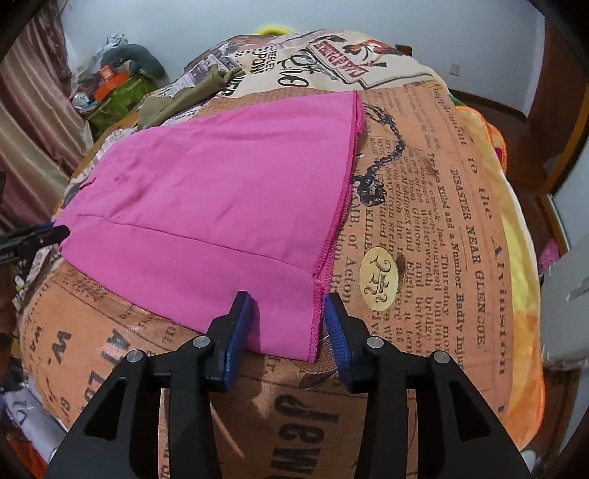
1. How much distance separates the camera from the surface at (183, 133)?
~0.219 meters
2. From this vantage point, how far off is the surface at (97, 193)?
~0.178 meters
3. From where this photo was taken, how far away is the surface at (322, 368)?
~0.094 meters
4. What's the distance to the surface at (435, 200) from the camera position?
~0.175 meters
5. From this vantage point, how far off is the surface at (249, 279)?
~0.122 meters
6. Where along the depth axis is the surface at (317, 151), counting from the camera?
~0.180 meters
